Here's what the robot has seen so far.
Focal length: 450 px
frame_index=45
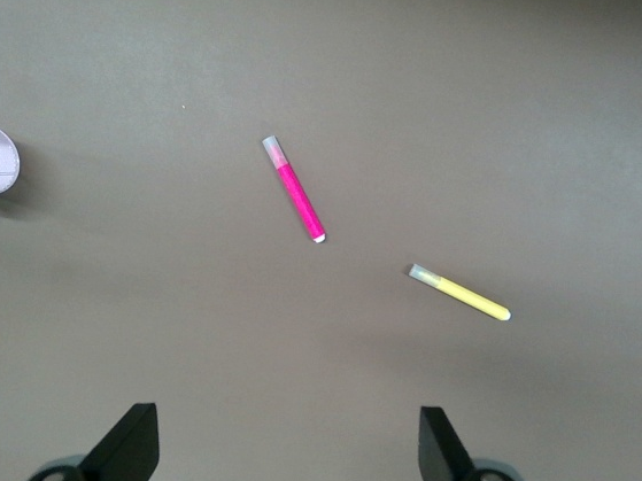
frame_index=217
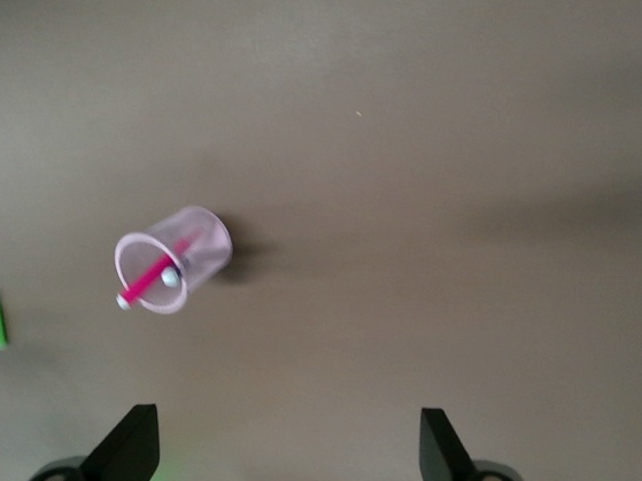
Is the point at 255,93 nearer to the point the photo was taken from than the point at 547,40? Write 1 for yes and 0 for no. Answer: 0
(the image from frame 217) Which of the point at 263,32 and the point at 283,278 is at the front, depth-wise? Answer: The point at 263,32
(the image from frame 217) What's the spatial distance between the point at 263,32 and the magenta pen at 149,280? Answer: Approximately 27.6 cm
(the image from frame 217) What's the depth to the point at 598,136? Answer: Approximately 36.0 cm
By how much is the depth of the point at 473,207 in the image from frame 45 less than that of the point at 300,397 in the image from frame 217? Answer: 7.8 cm
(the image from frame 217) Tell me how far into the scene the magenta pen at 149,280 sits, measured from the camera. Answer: Approximately 47.4 cm
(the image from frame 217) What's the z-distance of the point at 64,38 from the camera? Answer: Approximately 50.3 cm
